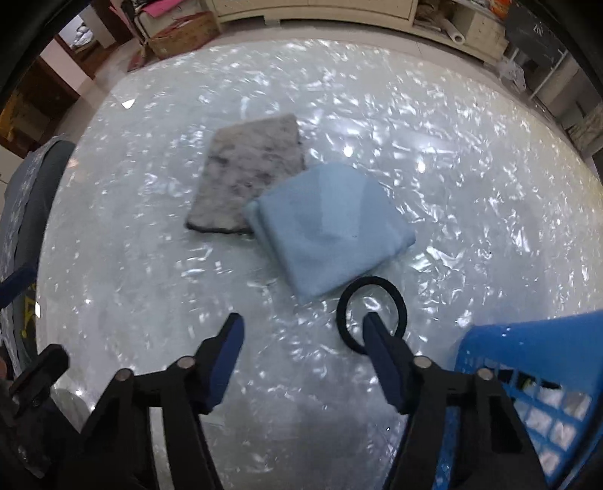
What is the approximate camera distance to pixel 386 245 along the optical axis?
0.124m

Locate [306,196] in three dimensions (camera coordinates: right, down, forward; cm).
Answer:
(0.2, -3.3, 12.4)

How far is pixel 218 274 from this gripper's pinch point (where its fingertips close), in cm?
5.8

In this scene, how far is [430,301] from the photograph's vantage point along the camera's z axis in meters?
0.120

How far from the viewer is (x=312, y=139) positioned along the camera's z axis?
0.471 ft

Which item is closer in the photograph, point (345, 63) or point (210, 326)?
point (210, 326)

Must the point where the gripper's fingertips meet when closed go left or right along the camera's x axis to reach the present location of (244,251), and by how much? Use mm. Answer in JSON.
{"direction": "left", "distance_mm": 36}

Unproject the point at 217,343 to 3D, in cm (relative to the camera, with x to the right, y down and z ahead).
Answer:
(-3.5, 3.5, 8.5)

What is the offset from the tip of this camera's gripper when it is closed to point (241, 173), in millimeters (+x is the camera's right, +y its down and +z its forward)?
(-39, -88, 4)

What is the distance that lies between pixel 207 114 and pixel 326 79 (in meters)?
0.106

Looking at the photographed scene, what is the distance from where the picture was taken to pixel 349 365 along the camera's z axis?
0.386 feet

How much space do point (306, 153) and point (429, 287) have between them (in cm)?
11.4

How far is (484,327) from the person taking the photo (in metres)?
0.105

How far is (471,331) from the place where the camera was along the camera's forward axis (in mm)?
111

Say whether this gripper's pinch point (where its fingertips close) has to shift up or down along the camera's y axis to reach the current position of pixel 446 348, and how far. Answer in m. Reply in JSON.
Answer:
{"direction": "down", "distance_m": 0.020}

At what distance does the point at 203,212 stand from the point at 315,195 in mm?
69

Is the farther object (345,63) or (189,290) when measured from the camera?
(345,63)

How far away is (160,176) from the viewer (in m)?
0.150

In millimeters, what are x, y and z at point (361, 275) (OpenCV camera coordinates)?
(32, 10, 123)

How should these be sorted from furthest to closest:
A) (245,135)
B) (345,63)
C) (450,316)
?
1. (345,63)
2. (245,135)
3. (450,316)

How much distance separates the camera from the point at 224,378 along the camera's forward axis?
8.0 centimetres

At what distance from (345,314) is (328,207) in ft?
0.195

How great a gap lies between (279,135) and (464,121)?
16.2 cm

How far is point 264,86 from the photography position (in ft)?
0.521

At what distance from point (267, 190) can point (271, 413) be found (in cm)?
13.3

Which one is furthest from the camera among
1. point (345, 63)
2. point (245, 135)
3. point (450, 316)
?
point (345, 63)

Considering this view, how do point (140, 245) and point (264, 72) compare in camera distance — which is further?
point (264, 72)
